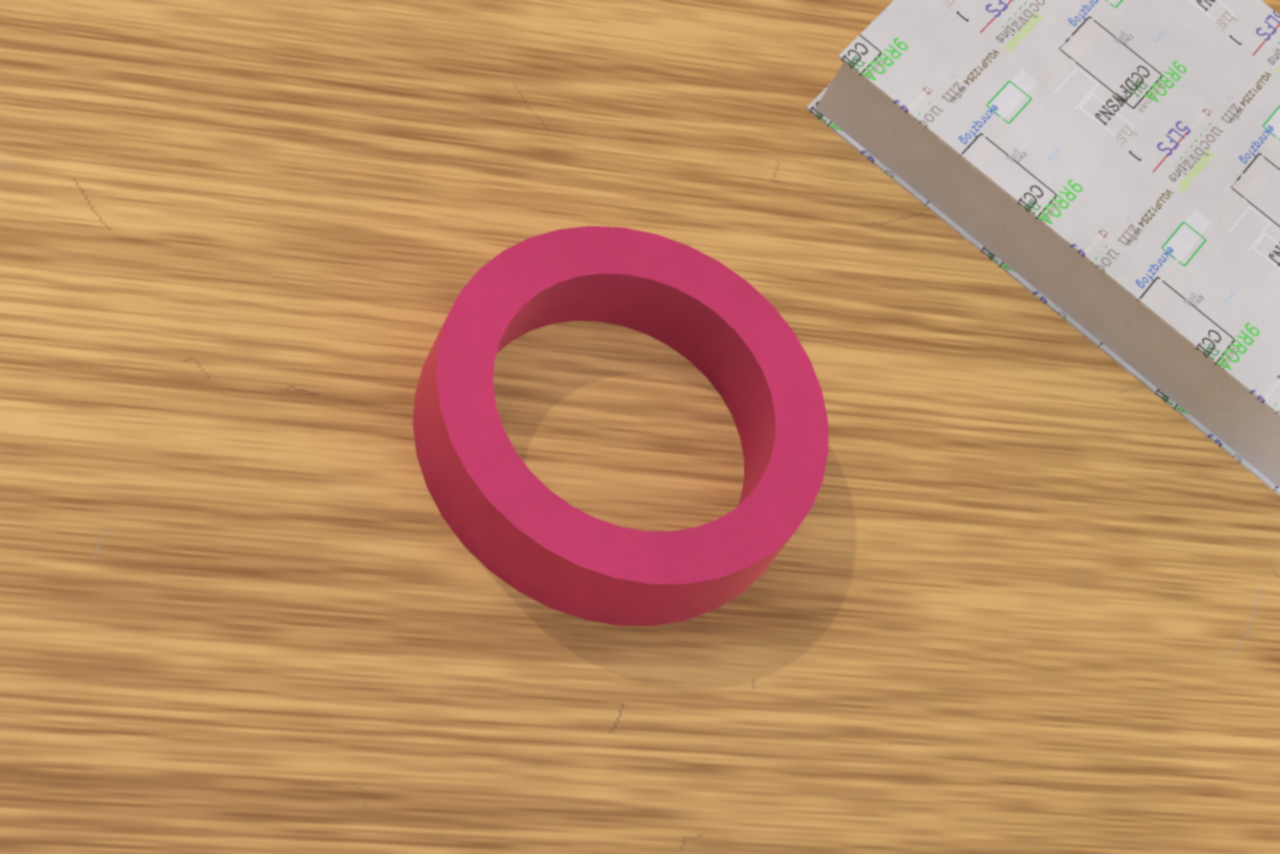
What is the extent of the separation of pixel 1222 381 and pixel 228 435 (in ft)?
0.918

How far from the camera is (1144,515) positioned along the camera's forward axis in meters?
0.822

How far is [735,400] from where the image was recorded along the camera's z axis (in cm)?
79.1

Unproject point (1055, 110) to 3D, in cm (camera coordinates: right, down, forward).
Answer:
(11.9, -9.1, 85.1)

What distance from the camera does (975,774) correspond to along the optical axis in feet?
2.502

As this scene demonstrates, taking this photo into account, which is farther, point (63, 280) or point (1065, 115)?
point (1065, 115)

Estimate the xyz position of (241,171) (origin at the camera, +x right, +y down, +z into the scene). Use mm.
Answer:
(-105, -68, 784)

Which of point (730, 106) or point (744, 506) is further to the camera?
point (730, 106)

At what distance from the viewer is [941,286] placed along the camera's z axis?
84.0cm

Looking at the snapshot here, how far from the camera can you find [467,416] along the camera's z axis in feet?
2.425

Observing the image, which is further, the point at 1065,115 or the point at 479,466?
the point at 1065,115

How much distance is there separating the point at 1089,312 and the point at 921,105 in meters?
0.076

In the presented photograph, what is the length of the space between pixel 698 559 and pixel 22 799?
0.176m

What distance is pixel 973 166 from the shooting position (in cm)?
83.1

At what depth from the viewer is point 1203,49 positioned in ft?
2.895

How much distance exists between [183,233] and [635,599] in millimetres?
153

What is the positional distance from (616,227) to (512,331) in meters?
0.040

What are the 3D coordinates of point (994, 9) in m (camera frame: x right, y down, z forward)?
(0.103, -0.122, 0.863)

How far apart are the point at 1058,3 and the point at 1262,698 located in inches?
8.46

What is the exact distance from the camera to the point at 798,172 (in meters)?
0.844

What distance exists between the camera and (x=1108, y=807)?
2.528 ft
